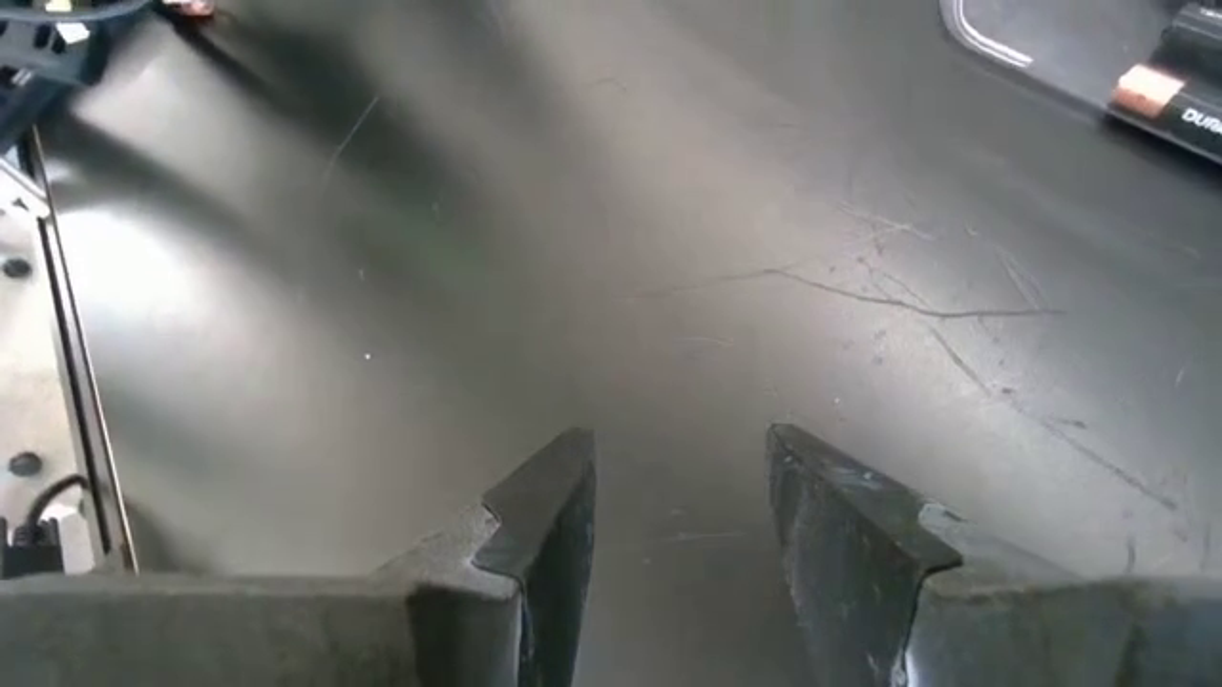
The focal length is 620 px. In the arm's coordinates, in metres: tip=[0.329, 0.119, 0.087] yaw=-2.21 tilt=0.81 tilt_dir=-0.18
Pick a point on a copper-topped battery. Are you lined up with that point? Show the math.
Copper-topped battery: at (1148, 86)
Where the gripper would land, going straight down: (774, 502)
Offset right in the image ≈ 0.114 m
Offset up in the image ≈ 0.110 m
Image right, in the arm's axes = (cos(yaw), sin(yaw)) = (cos(-2.21), sin(-2.21)) = (-0.597, -0.803)
Image up, in the arm's axes = (-sin(yaw), cos(yaw)) = (0.803, -0.597)
Move = offset right × image right + offset up × image up = 0.114 × (-0.597, -0.803) + 0.110 × (0.803, -0.597) = (0.020, -0.157) m
Goal = tip + move = (0.329, 0.119) + (0.020, -0.157) = (0.349, -0.038) m
Length of the move = √(0.020² + (-0.157)²) = 0.158 m
Lined up (within 0.02 m)? 0.158 ≥ 0.02, so no
